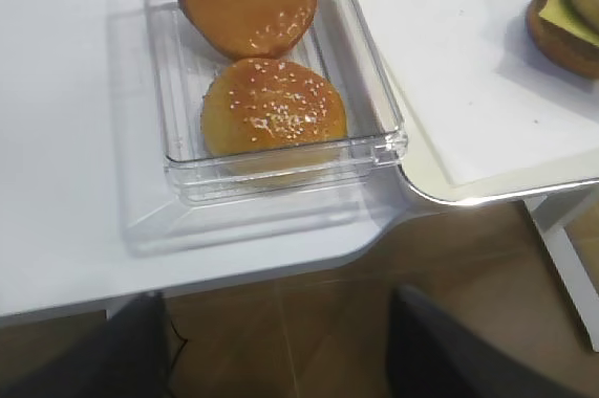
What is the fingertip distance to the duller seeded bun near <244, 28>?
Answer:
280 millimeters
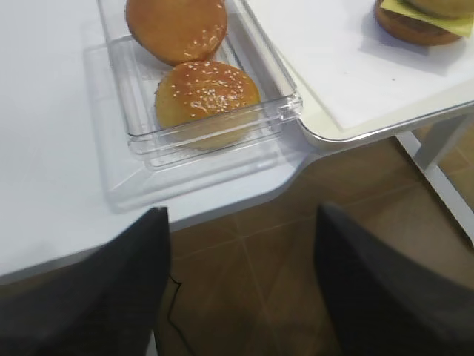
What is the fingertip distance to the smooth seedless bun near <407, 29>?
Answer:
332 millimeters
